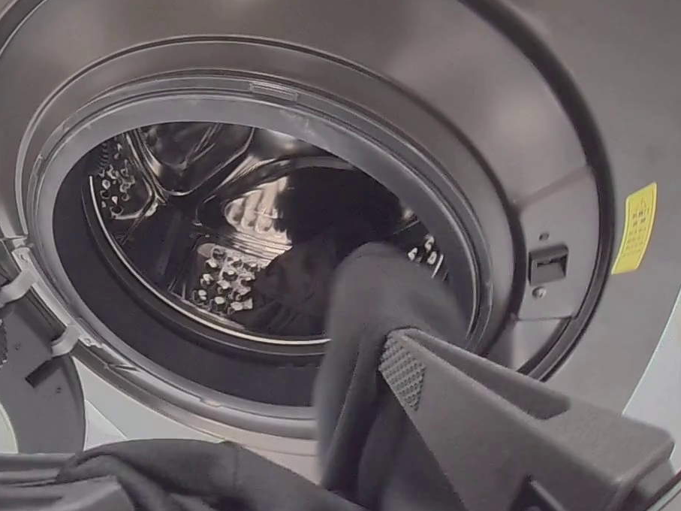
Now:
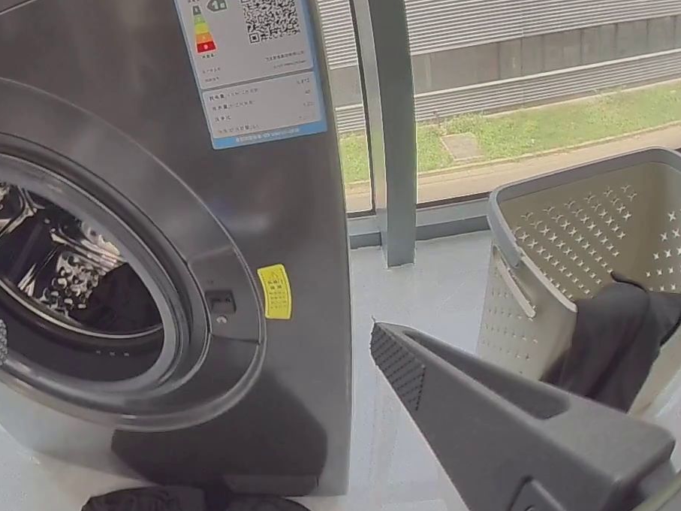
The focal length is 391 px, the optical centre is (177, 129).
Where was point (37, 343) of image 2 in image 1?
[203, 359]
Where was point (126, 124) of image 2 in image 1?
out of view
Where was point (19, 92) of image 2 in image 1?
out of view
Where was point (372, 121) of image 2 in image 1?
hidden
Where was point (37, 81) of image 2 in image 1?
out of view
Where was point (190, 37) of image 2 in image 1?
out of view
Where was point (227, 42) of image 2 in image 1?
out of view
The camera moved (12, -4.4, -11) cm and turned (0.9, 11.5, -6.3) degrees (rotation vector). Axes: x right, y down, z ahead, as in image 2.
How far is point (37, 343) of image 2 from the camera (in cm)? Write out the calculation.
Same point in image 1: (203, 359)
Lens distortion: too large to triangulate
Depth by eye ≈ 46.0 cm
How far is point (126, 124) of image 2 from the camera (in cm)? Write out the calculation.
Same point in image 1: out of view, so can't triangulate
Depth by eye ≈ 24.4 cm
